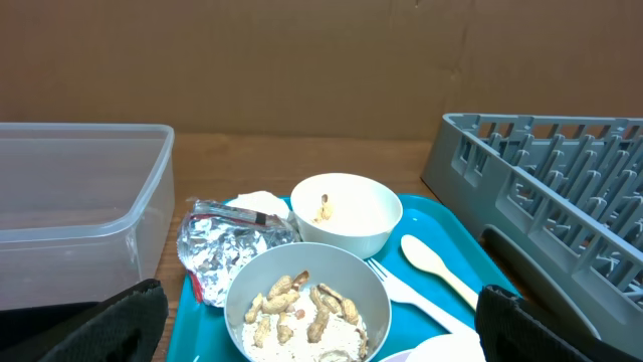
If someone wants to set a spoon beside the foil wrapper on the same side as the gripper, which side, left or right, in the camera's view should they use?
Right.

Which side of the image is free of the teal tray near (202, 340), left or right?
Right.

